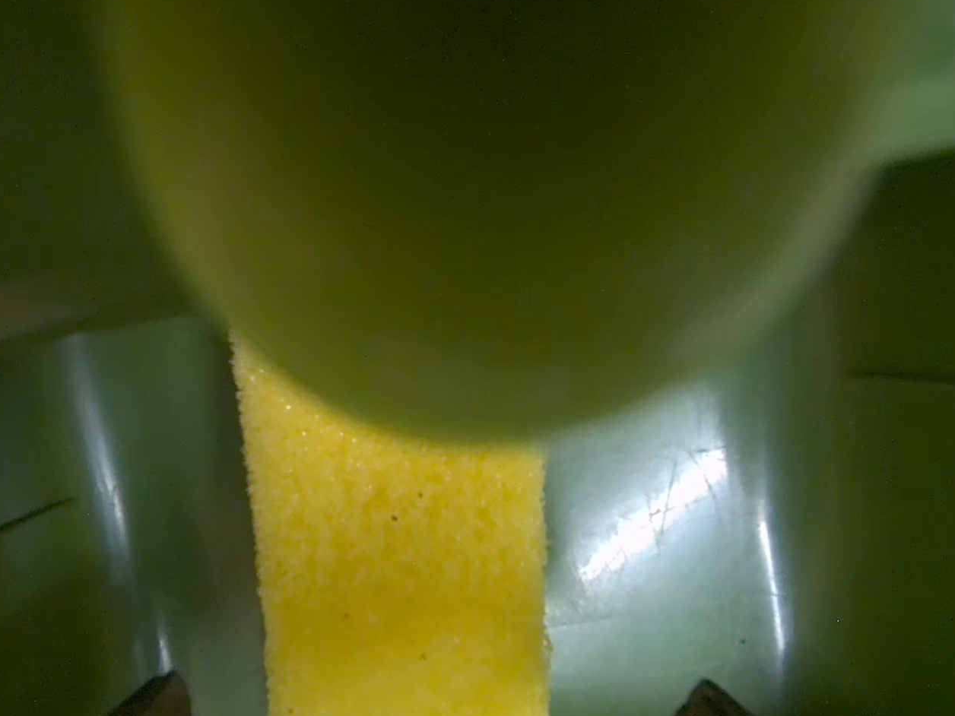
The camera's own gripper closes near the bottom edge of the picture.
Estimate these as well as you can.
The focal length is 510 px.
<question>I need the approach-axis distance from the fingertips to the open green drawer at (674, 594).</question>
<answer>4.1 cm</answer>
<question>If the gripper were to line up with the open green drawer at (674, 594), would it shift left or right?</question>
<answer>right</answer>
